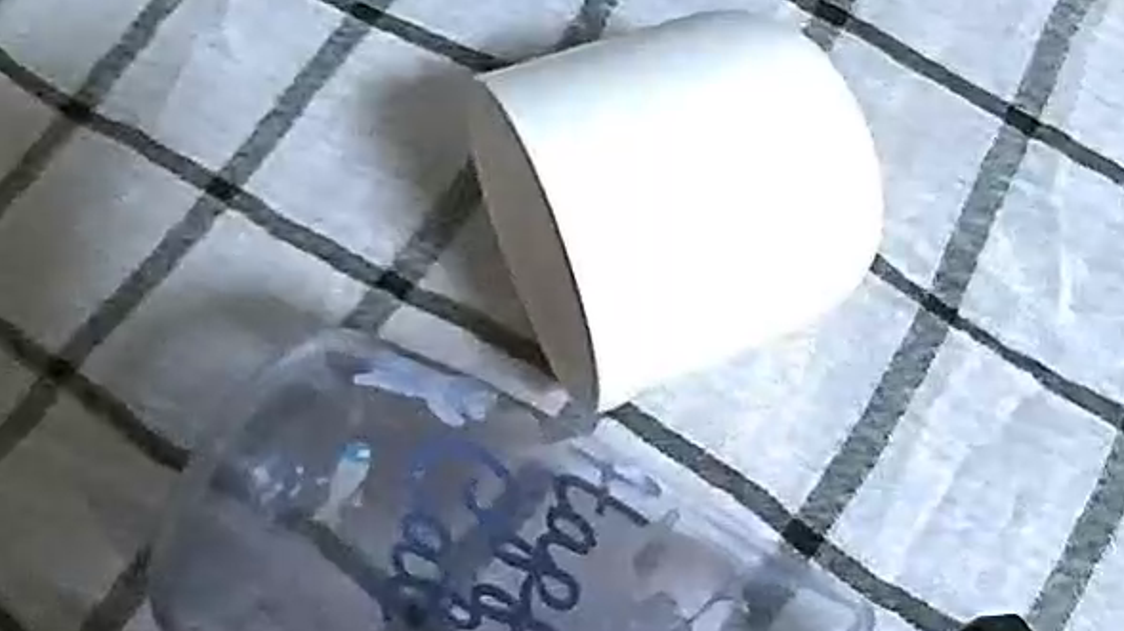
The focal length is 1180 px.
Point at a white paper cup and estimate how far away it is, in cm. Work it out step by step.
Pixel: (686, 178)
Endpoints: (629, 35), (742, 349)
Size in pixels = √((742 - 629)² + (349 - 35)²) = 334 px
Real size ≈ 6.0 cm
Depth = focal length · real size / size in pixels = 1180 · 6.0 / 334 = 21.2 cm
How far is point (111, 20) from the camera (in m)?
0.310
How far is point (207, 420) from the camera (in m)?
0.255
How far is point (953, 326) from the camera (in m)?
0.240
